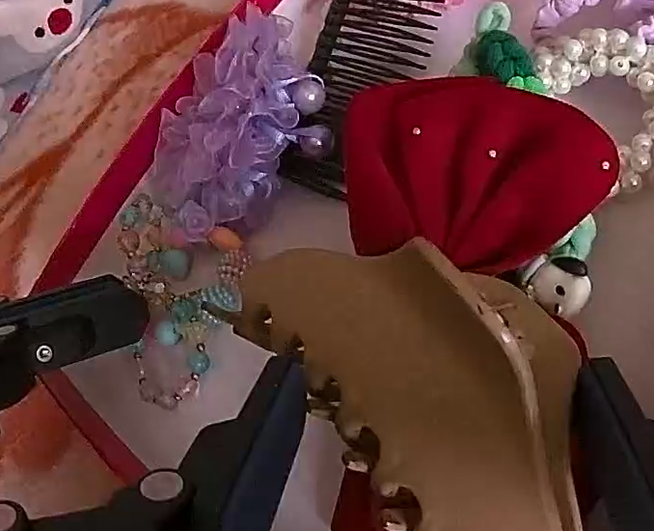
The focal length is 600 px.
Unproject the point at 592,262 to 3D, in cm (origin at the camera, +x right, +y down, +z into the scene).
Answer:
(7.0, 0.0, 14.5)

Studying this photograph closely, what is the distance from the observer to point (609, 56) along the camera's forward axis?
14.7 centimetres

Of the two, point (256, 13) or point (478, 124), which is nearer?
point (478, 124)

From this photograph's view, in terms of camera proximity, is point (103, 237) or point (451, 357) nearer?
point (451, 357)

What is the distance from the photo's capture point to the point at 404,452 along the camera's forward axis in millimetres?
112

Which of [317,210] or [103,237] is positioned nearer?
[317,210]

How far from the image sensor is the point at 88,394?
0.210m

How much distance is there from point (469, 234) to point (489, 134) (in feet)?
0.088

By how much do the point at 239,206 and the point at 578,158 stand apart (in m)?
0.111

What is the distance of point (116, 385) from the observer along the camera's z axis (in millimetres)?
207

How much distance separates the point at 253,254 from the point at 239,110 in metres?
0.049

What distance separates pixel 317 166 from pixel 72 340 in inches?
3.89

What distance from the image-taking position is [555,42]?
0.538ft

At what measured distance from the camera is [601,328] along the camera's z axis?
13.7cm

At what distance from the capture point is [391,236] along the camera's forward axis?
15.4 cm

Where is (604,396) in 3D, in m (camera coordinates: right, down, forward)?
(0.049, 0.025, 0.098)

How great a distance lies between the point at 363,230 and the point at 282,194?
0.189 feet

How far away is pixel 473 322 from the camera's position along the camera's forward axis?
0.361 ft

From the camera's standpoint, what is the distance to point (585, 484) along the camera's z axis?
10.2 cm

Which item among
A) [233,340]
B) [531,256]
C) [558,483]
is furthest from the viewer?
[233,340]

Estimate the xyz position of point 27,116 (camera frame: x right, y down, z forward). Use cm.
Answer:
(-21.2, -9.6, 36.6)

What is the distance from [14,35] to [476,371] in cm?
37.4

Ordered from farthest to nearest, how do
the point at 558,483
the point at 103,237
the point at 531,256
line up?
the point at 103,237, the point at 531,256, the point at 558,483
